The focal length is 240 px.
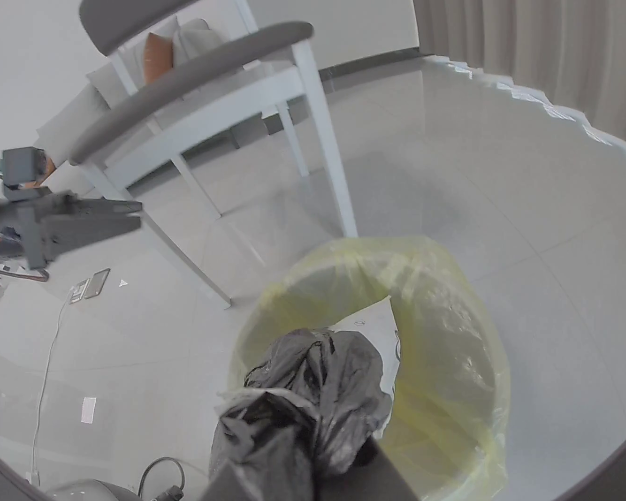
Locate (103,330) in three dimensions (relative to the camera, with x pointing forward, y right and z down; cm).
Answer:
(59.8, -66.8, 26.0)

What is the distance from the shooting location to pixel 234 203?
0.83 meters

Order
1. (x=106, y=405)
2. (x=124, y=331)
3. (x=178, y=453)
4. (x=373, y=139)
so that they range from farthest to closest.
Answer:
(x=373, y=139) > (x=124, y=331) > (x=106, y=405) > (x=178, y=453)

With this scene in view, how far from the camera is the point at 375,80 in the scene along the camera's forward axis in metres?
1.38

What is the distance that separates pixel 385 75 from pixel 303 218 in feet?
4.76

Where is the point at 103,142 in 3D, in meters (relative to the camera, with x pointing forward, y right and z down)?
(0.241, -0.278, -0.144)

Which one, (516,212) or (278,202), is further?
(278,202)

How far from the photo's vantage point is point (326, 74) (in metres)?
1.57

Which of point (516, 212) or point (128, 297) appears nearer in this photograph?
point (516, 212)

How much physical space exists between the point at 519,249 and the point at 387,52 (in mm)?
1850

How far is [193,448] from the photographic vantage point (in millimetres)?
330

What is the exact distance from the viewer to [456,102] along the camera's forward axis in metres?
0.88

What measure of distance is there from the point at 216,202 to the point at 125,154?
622 mm

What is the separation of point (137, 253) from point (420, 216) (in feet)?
3.29

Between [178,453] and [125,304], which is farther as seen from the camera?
[125,304]

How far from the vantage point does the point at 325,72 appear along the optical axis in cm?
155.8

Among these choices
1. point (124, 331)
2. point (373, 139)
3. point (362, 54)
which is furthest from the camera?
point (362, 54)

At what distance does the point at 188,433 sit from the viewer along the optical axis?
35.1 centimetres

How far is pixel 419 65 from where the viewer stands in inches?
56.97

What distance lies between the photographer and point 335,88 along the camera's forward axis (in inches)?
57.16

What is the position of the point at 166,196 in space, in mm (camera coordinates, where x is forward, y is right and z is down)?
(1111, -752, -277)

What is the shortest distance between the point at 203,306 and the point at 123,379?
29.2cm

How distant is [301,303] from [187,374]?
0.37 metres
